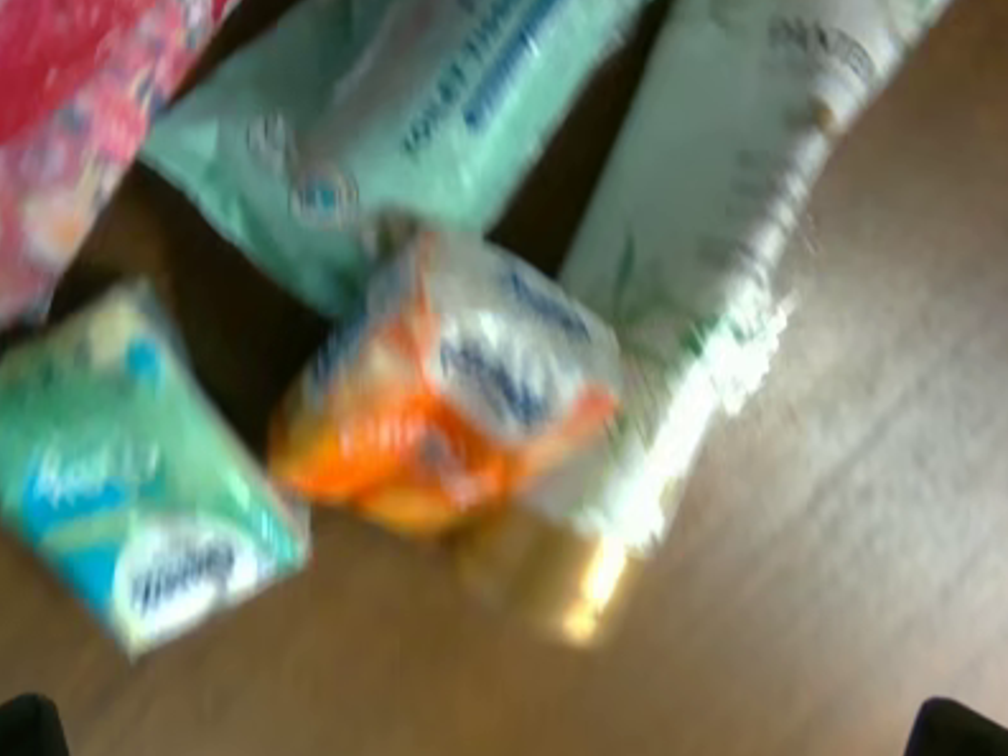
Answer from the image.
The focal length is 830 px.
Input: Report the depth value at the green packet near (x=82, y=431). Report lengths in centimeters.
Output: 17 cm
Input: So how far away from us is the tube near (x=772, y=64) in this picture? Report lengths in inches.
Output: 7 in
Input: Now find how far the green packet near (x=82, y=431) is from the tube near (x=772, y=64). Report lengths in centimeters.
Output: 17 cm
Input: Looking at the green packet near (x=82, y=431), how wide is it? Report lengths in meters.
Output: 0.05 m
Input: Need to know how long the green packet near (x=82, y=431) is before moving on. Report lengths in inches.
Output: 3 in
